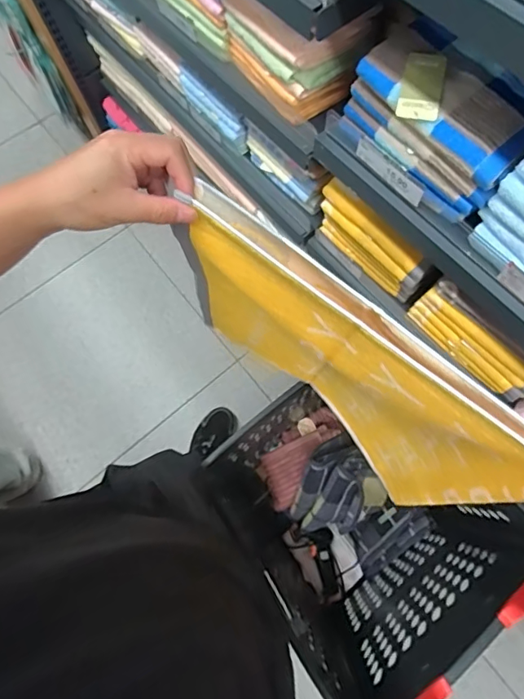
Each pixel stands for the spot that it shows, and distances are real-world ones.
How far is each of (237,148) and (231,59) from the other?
0.735ft

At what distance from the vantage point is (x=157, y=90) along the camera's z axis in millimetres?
1117

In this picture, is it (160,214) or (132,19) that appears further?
(132,19)

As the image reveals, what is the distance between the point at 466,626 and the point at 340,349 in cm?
59.7

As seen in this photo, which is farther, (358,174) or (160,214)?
(358,174)

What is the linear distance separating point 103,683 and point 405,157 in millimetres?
520

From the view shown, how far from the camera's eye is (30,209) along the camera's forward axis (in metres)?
0.362

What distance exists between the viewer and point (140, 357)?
5.554ft

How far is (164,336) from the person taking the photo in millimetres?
1709

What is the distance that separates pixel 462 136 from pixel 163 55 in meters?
0.758

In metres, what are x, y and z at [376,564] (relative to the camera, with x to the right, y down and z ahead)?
(0.274, 0.494, 1.270)

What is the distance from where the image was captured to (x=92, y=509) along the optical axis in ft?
1.489

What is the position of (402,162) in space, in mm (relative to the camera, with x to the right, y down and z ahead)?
(162, -216, 542)

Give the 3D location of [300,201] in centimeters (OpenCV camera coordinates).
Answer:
(7.1, -27.9, 88.8)

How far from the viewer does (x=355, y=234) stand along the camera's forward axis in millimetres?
746

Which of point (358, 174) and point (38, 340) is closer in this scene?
point (358, 174)

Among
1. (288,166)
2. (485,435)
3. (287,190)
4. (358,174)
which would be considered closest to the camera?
(485,435)

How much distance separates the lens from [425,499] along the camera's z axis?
0.572 m

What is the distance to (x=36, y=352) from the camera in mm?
1708

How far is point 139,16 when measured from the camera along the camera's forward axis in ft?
3.119

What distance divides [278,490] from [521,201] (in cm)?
96.2

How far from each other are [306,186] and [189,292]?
37.63 inches

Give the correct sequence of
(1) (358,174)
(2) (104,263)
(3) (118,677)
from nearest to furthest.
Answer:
1. (3) (118,677)
2. (1) (358,174)
3. (2) (104,263)
